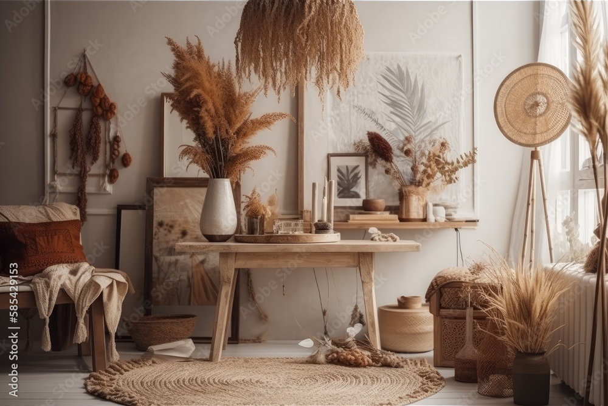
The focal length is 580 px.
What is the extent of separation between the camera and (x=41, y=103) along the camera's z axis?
15.0ft

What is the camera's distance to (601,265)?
2.59m

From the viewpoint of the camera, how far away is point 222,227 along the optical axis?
12.9 feet

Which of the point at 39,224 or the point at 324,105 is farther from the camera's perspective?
the point at 324,105

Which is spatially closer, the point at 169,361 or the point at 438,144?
the point at 169,361

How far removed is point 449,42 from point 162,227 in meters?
2.65

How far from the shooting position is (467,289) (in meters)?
3.51

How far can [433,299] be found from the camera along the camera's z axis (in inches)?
144

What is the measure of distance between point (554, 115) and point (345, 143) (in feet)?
5.07

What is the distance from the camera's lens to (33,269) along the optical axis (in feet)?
12.1

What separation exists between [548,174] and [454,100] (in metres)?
0.92

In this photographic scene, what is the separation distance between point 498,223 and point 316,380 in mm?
2107

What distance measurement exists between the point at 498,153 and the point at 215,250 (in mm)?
2377

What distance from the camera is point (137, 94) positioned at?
4582mm

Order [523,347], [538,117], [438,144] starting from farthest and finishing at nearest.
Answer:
[438,144] > [538,117] > [523,347]

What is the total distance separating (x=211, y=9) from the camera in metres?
4.59

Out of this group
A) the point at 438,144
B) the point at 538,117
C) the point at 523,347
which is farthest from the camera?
the point at 438,144

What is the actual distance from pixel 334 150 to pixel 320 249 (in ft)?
3.94

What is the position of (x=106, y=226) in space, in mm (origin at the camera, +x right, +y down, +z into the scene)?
(-1541, 185, 4570)

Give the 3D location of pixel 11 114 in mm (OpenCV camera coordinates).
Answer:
(-2284, -689, 4574)

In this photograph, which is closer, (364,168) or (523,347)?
(523,347)

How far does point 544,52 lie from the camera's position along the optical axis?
4.35m

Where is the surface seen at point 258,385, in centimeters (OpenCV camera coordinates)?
(-25, 100, 322)
